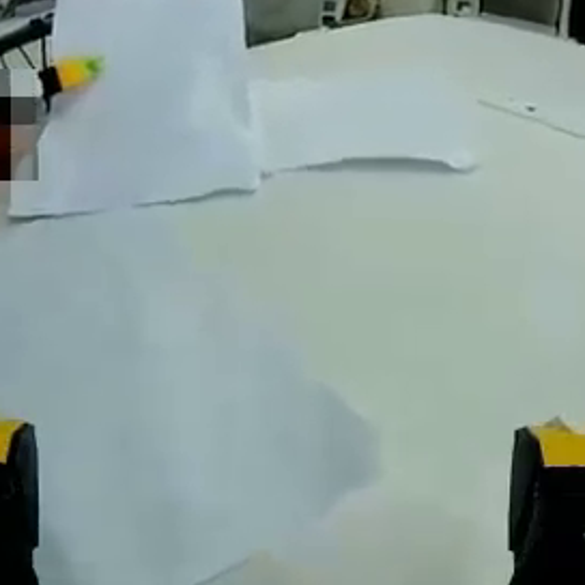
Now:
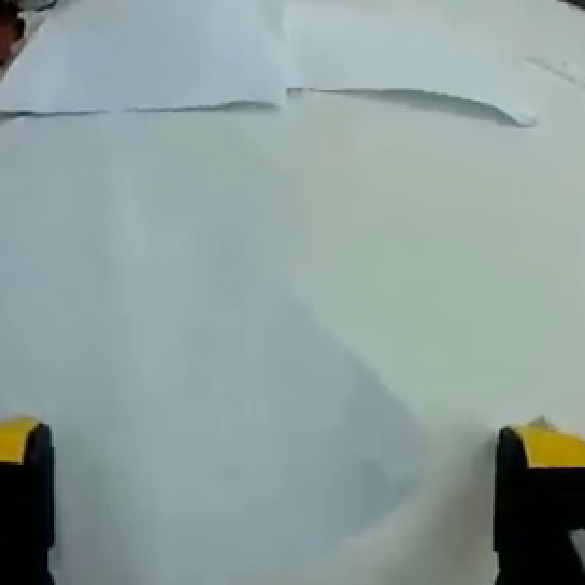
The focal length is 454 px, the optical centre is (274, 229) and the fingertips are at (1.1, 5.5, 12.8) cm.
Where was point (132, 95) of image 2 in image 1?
[129, 192]
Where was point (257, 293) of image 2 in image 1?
[249, 346]
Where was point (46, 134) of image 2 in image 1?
[62, 234]
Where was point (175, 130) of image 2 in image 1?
[169, 219]
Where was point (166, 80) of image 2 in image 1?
[155, 175]
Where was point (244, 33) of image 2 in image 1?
[217, 126]
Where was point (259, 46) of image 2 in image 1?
[232, 136]
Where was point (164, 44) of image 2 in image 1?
[151, 143]
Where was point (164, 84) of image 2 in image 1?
[154, 179]
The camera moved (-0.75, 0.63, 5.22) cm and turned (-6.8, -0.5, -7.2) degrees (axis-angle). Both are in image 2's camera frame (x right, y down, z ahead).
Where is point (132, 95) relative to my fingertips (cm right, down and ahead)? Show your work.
Same point in image 1: (129, 192)
Lens distortion: too large to triangulate
Depth by eye ≈ 27.7 cm
Right of the camera ≈ -9.3 cm
Down from the camera ≈ -8.7 cm
Offset = (right, down, depth) - fingertips = (-9.3, -8.7, 27.7) - (1.1, 5.5, 12.8) = (-10.4, -14.2, 14.9) cm
Would the fingertips close on that exact spot? no
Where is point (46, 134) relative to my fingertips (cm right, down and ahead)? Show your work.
Same point in image 1: (62, 234)
Lens distortion: too large to triangulate
Depth by eye ≈ 25.2 cm
Right of the camera ≈ -14.1 cm
Down from the camera ≈ -5.9 cm
Offset = (right, down, depth) - fingertips = (-14.1, -5.9, 25.2) - (1.1, 5.5, 12.8) = (-15.2, -11.4, 12.4) cm
Would the fingertips close on that exact spot? no
